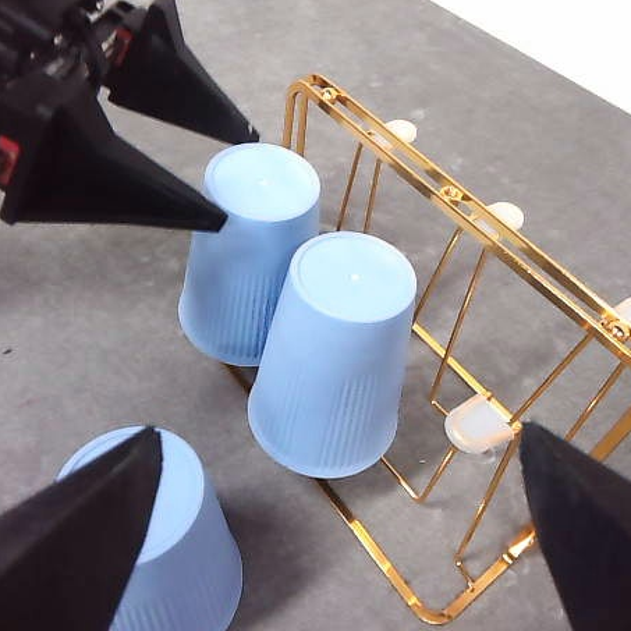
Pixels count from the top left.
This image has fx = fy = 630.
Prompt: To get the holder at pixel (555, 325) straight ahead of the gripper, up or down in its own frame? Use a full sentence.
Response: For pointing at the holder at pixel (555, 325), the required vertical shift in gripper coordinates is down.

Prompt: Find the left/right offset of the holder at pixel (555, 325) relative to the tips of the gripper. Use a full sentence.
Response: Relative to the jaws, the side-to-side position of the holder at pixel (555, 325) is 6.2in right.

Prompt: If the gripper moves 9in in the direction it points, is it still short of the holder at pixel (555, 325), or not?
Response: Yes.

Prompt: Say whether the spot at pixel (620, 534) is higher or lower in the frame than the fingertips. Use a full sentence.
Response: The spot at pixel (620, 534) is lower in the frame.

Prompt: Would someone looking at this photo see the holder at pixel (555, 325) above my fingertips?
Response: Yes.

